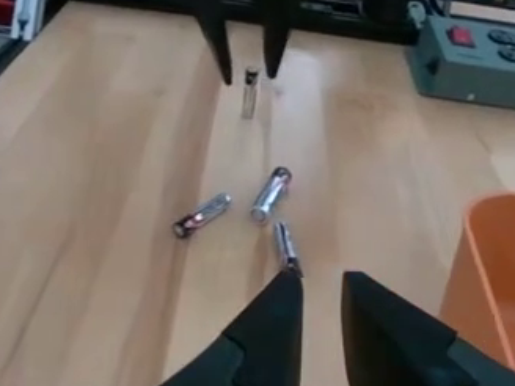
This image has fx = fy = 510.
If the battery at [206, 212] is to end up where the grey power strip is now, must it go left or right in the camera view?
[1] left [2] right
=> 2
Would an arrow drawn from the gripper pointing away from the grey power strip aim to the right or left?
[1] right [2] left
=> 2
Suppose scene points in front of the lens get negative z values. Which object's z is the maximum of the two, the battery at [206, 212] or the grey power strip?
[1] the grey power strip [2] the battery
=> 2
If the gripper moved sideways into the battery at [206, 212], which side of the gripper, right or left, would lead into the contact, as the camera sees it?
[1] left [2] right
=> 1
